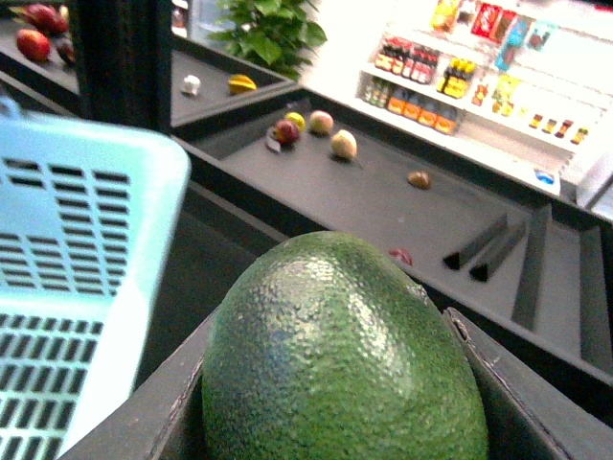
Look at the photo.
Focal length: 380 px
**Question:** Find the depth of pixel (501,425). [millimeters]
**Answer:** 70 millimeters

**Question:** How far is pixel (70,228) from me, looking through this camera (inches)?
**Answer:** 13 inches

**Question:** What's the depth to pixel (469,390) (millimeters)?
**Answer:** 70 millimeters

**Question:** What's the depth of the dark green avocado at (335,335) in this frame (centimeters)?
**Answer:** 6 centimeters

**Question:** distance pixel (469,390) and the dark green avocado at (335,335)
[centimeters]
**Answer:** 3 centimeters

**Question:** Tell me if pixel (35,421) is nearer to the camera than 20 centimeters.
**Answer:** no

